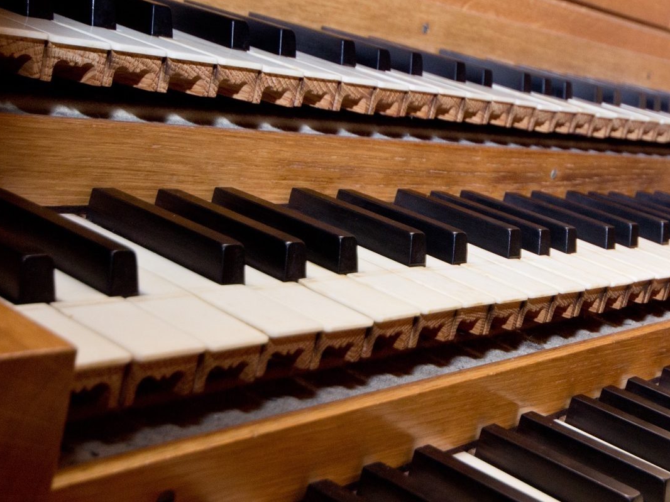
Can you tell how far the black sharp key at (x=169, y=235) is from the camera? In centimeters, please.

48.4 cm

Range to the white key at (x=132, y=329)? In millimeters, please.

411 mm

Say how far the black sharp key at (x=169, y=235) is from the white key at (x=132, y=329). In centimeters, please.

7.9 cm

